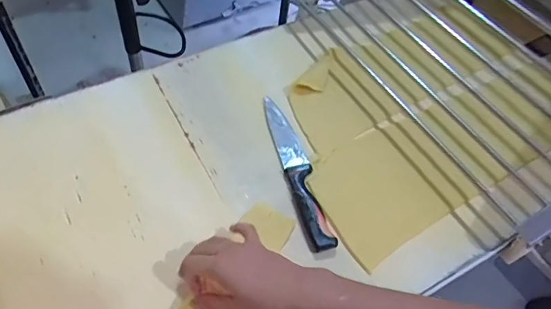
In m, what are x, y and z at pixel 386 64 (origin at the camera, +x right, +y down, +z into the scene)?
(0.186, -0.152, 0.740)

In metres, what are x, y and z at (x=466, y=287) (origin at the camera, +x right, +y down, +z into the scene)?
(0.374, 0.261, 0.870)

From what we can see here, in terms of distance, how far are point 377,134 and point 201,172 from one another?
0.27m

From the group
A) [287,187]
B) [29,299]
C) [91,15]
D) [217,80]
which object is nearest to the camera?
[29,299]

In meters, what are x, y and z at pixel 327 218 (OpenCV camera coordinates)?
(0.067, 0.084, 0.573)

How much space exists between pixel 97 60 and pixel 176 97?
1.65m

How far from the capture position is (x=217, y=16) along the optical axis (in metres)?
2.09

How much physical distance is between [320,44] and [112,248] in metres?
0.49

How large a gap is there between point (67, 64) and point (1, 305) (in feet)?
6.42

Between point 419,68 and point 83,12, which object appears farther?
point 83,12

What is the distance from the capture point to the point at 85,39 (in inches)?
81.64

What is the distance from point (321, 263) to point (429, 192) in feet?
0.64

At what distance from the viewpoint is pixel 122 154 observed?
23.65 inches

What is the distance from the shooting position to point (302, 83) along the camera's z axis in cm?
69.3

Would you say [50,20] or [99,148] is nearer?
[99,148]

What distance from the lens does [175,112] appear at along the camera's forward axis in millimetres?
654

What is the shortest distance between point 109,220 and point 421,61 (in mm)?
552

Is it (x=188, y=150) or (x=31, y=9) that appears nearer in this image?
(x=188, y=150)

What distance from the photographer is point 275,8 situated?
2113 mm

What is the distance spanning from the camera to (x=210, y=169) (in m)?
0.60

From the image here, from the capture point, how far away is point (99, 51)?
207.0cm

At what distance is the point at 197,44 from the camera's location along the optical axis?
211.9 centimetres

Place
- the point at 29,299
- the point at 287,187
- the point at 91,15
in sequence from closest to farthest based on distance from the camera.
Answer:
the point at 29,299, the point at 287,187, the point at 91,15
